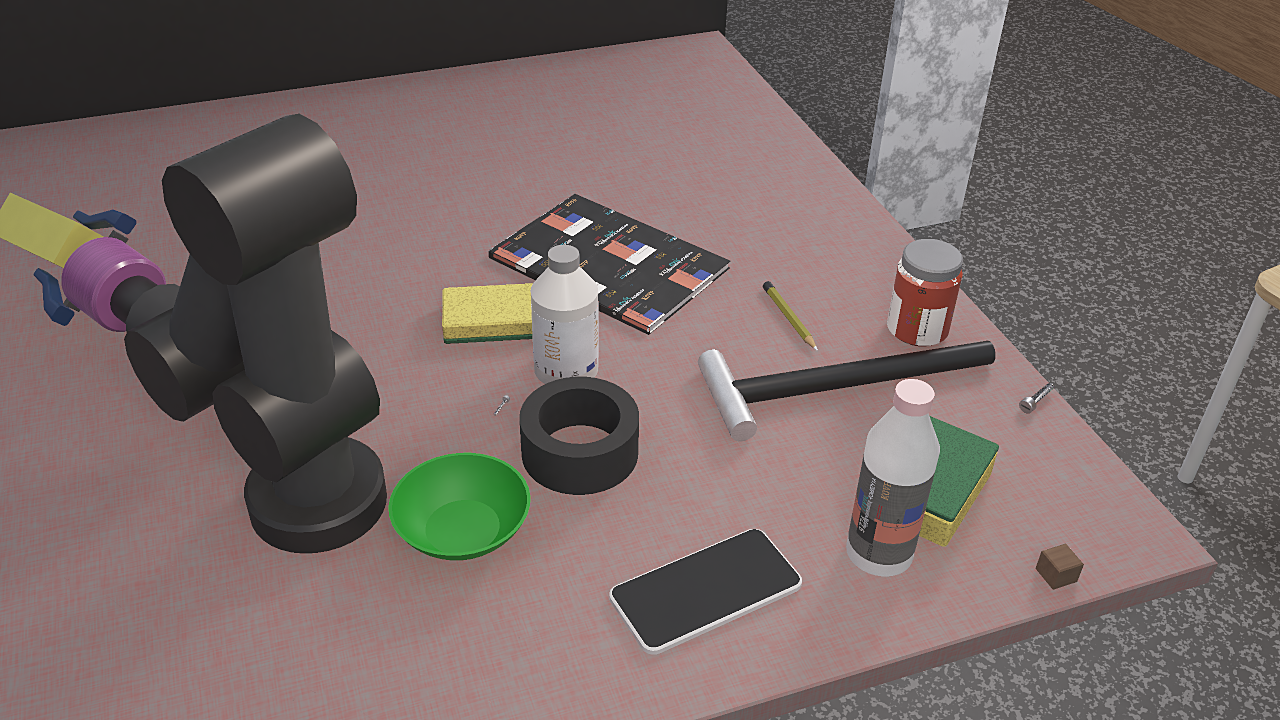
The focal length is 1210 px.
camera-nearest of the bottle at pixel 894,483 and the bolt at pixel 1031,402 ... bottle
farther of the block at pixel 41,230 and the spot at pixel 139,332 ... block at pixel 41,230
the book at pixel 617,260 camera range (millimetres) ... 1378
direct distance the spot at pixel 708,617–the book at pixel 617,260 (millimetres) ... 510
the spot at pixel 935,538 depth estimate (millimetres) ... 1066
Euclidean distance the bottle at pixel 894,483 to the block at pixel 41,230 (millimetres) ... 867
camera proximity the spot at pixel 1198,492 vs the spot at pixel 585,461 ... spot at pixel 585,461
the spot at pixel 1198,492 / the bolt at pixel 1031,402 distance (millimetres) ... 1261
